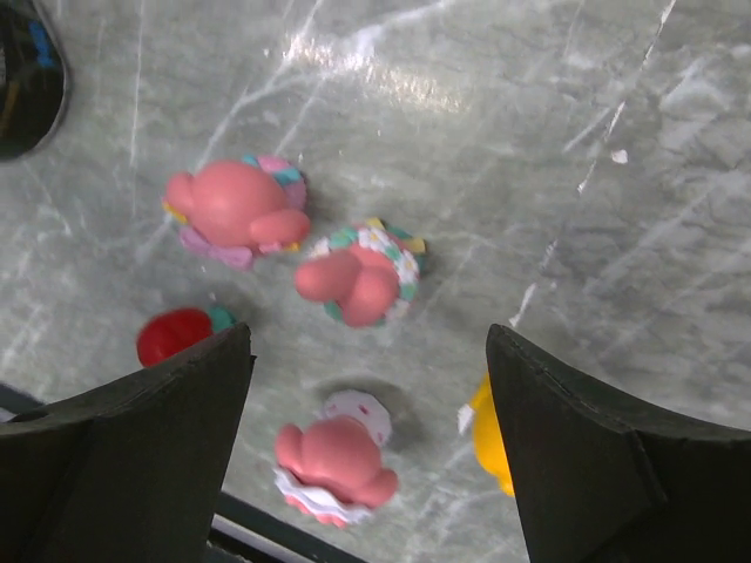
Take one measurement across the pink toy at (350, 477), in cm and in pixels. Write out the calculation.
True span ≈ 4.5 cm
Endpoints: (315, 423), (371, 510)
Span in pixels = √((371 - 315)² + (510 - 423)²) = 103 px
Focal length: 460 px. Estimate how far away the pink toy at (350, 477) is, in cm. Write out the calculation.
Distance from the camera = focal length × true span / span in pixels = 460 × 4.5 / 103 = 20.1 cm
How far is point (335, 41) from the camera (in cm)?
20.7
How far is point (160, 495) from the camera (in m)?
0.090
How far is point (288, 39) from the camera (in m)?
0.211
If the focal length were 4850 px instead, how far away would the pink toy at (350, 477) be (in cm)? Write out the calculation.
Distance from the camera = focal length × true span / span in pixels = 4850 × 4.5 / 103 = 211.9 cm
